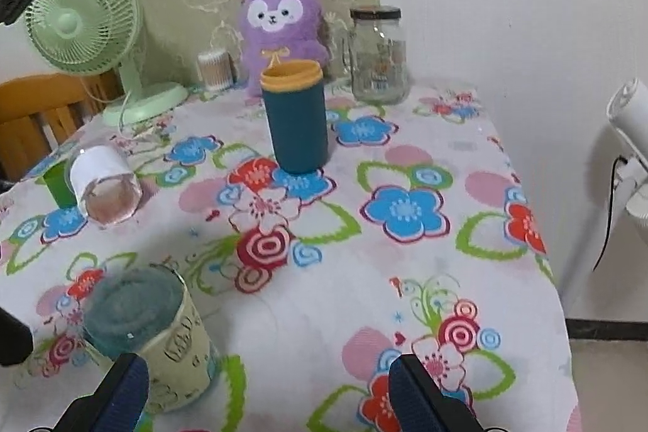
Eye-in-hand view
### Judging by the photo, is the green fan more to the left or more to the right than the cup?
Left

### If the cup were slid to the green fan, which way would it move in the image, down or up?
Up

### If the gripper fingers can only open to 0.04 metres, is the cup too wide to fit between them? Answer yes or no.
Yes

